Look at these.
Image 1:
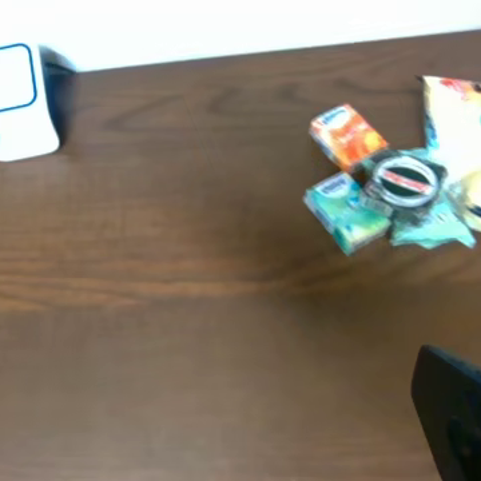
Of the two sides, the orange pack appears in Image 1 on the right.
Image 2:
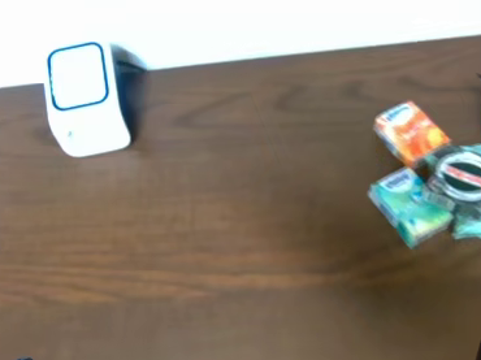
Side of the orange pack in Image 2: right.
